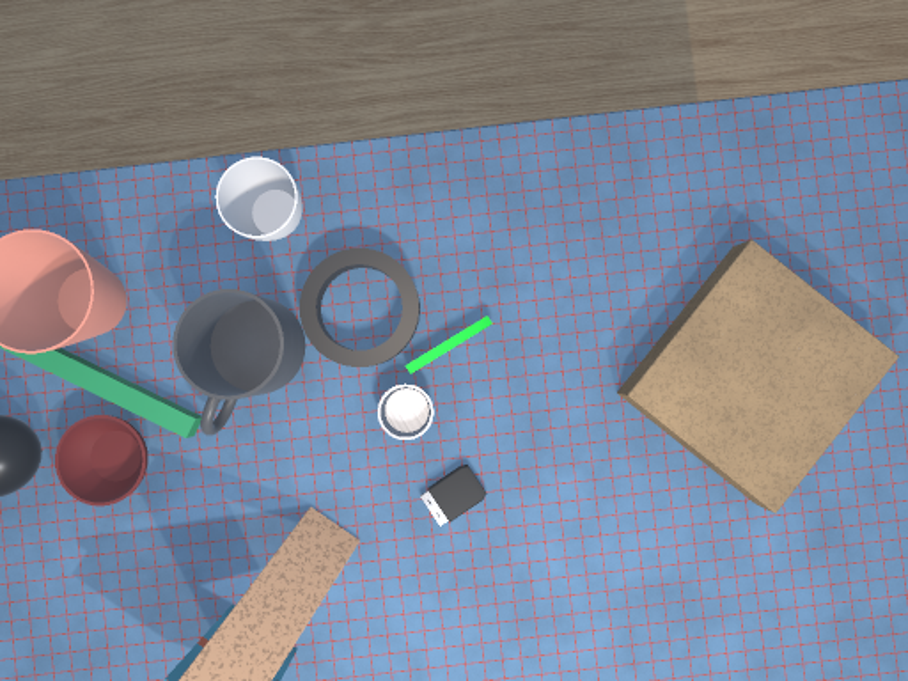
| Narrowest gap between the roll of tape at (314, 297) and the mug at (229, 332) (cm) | 0.5 |
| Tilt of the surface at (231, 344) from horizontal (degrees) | 0 |
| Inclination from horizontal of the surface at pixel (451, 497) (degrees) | 0 |
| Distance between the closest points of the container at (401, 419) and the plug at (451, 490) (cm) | 4.5 |
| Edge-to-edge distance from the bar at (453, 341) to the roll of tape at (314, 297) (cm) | 1.3 |
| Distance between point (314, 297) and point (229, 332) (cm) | 8.9 |
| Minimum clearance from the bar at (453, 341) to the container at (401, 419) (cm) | 1.0 |
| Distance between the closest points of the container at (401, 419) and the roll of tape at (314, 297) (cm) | 2.4 |
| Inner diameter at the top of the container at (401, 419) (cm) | 4.4 |
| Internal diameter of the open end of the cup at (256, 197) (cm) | 6.4 |
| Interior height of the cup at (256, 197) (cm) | 6.2 |
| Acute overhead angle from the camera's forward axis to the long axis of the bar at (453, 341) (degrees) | 58 |
